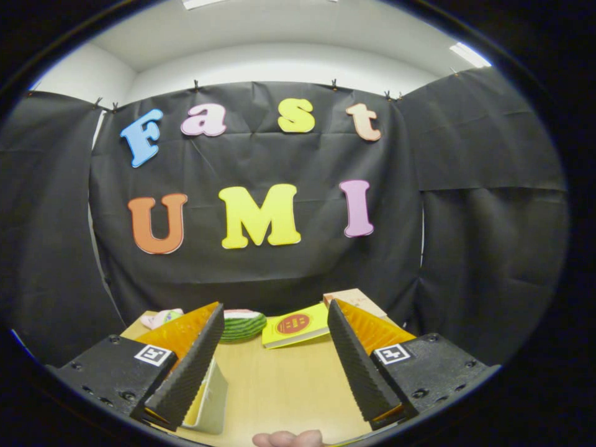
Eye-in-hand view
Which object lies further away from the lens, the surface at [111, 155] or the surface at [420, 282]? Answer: The surface at [420, 282]
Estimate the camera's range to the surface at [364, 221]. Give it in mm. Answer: About 883 millimeters
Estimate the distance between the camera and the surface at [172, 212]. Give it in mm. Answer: About 730 millimeters
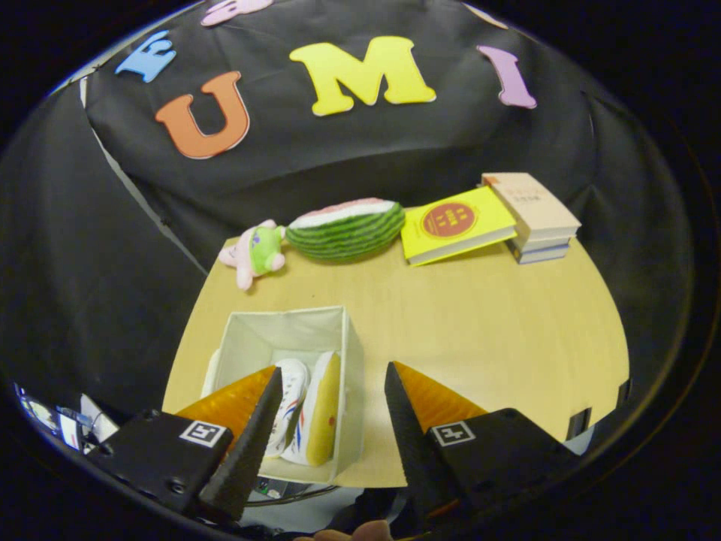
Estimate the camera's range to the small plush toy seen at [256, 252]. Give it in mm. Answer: About 400 millimeters
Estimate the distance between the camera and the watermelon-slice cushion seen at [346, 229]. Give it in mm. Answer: About 359 millimeters
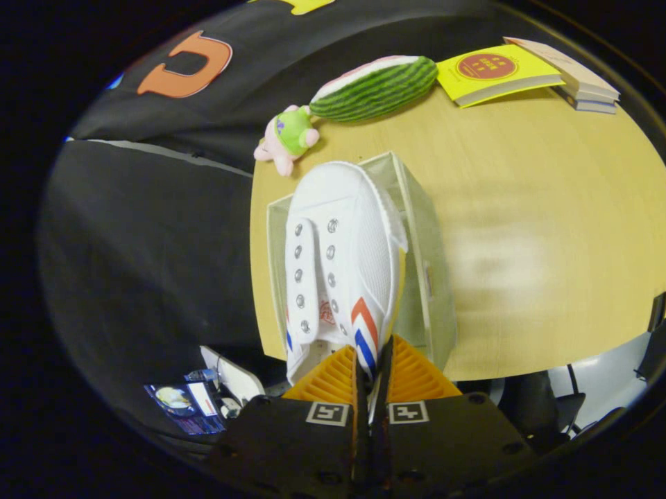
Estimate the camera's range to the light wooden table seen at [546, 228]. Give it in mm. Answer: About 208 millimeters
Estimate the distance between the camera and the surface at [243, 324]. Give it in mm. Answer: About 1153 millimeters
